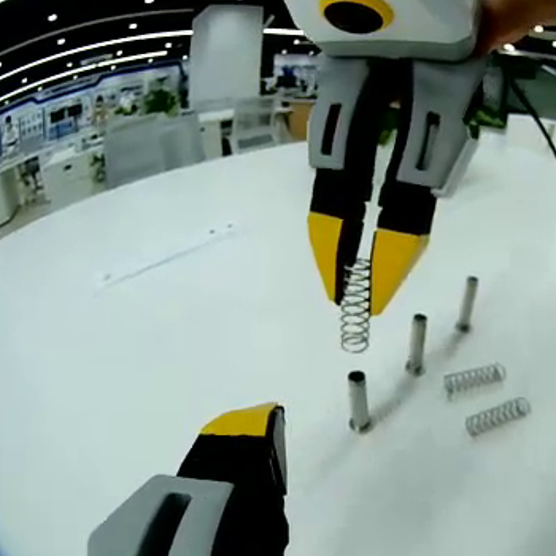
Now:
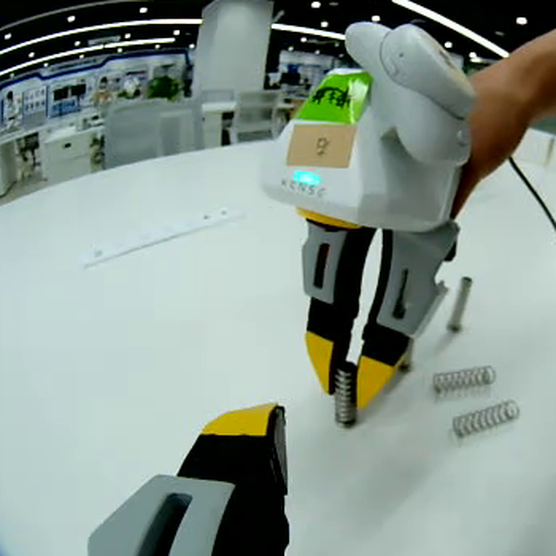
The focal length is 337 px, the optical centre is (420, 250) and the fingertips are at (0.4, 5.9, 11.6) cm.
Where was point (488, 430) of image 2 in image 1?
[501, 426]
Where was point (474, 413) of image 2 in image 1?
[485, 412]
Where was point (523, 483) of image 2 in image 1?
[533, 480]
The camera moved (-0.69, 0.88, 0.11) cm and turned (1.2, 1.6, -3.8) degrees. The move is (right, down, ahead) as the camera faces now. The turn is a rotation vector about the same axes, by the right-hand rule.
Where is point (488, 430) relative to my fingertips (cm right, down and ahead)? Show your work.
In image 1: (501, 426)
Lens distortion: too large to triangulate
Depth by eye ≈ 23.1 cm
Right of the camera ≈ 5.3 cm
Down from the camera ≈ 13.9 cm
From the fingertips = (right, down, depth) − fingertips = (5.3, 13.9, 23.1) − (0.4, 5.9, 11.6) = (4.9, 8.0, 11.5) cm
Would the fingertips close on that exact spot? no
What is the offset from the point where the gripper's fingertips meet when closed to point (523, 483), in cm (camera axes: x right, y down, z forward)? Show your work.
In image 1: (533, 480)
Lens distortion: too large to triangulate
Depth by eye ≈ 18.7 cm
Right of the camera ≈ 7.2 cm
Down from the camera ≈ 16.4 cm
From the fingertips = (right, down, depth) − fingertips = (7.2, 16.4, 18.7) − (0.4, 5.9, 11.6) = (6.8, 10.5, 7.1) cm
Would the fingertips close on that exact spot? no
